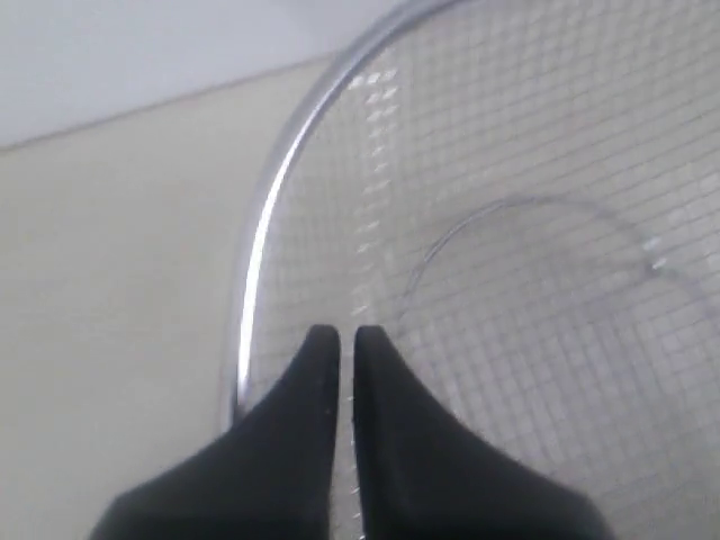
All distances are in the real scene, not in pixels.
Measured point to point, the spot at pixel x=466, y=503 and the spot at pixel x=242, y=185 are 0.202 metres apart.
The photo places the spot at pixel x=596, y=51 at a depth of 0.263 metres.
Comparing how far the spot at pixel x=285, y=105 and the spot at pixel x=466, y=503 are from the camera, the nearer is the spot at pixel x=466, y=503.
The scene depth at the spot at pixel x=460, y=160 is 0.256 metres.
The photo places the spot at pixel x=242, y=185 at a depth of 0.245 metres.
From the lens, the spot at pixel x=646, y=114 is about 0.258 metres away.
